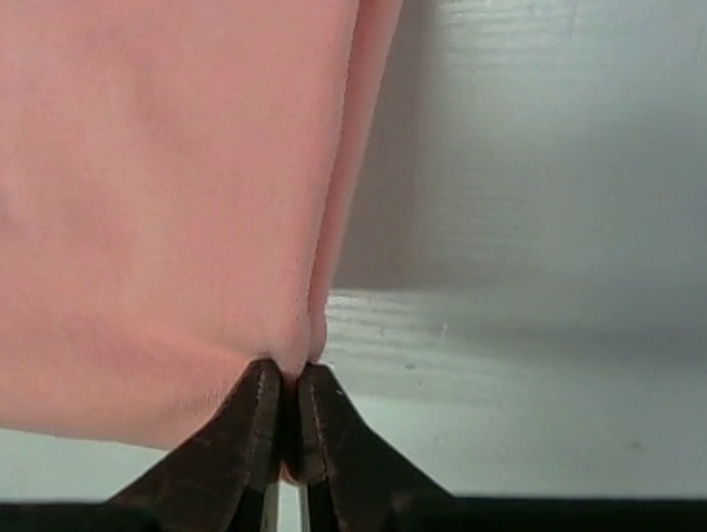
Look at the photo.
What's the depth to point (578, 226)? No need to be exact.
8 inches

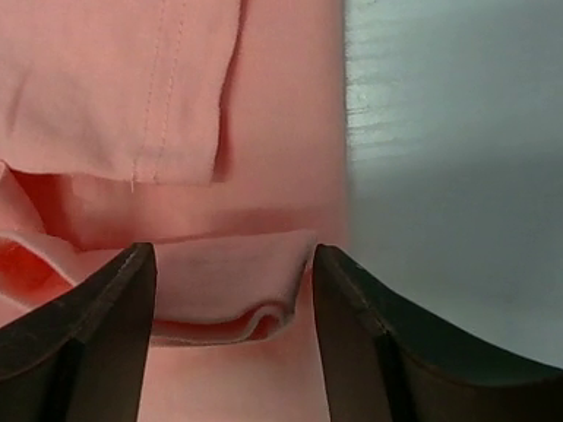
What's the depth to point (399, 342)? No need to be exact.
3 inches

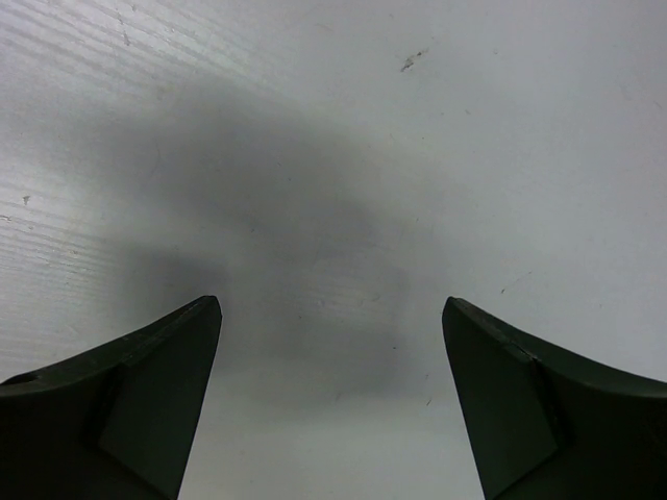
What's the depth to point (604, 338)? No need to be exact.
10 inches

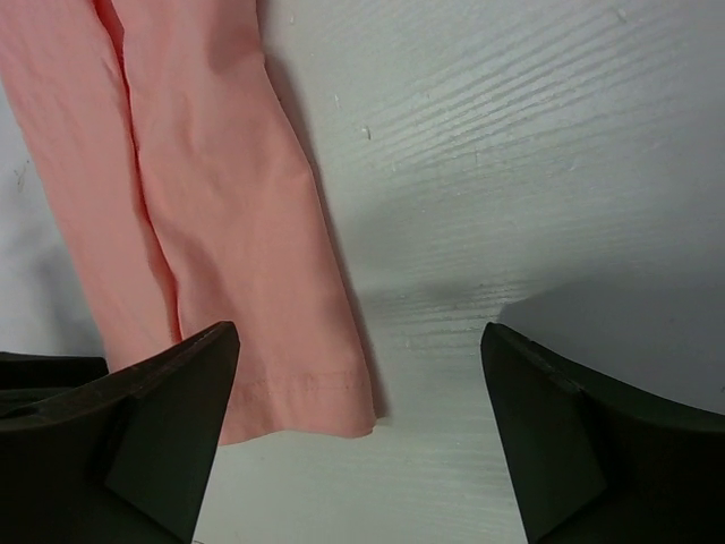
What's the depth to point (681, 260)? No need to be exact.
5 inches

